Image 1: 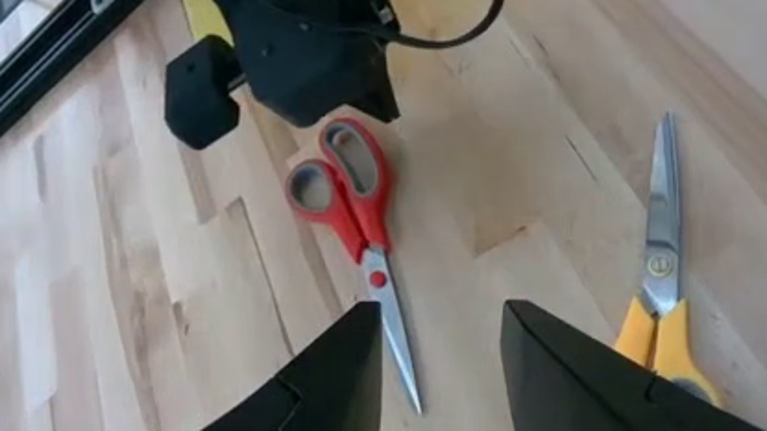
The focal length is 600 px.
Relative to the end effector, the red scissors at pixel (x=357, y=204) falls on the left.
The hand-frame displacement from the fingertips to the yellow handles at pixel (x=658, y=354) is 112 millimetres to the right, 95 millimetres down and 138 millimetres forward.
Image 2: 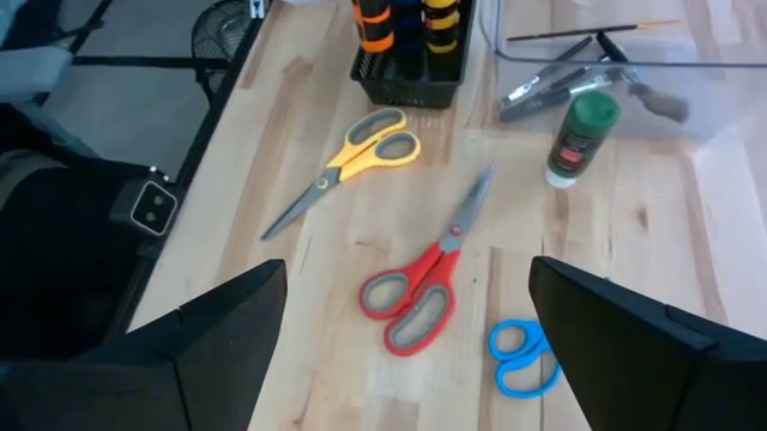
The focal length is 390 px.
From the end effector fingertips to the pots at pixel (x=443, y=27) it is 382 millimetres.
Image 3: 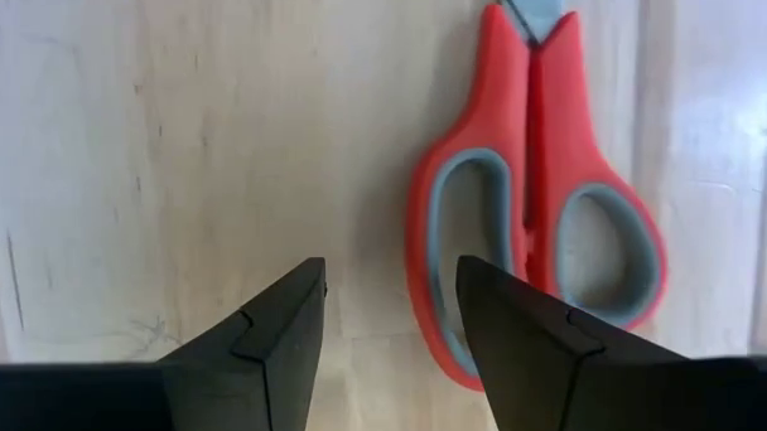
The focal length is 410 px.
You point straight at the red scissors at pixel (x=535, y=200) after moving 37 millimetres to the right and 18 millimetres up.
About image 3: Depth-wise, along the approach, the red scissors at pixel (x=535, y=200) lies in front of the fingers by 10 millimetres.
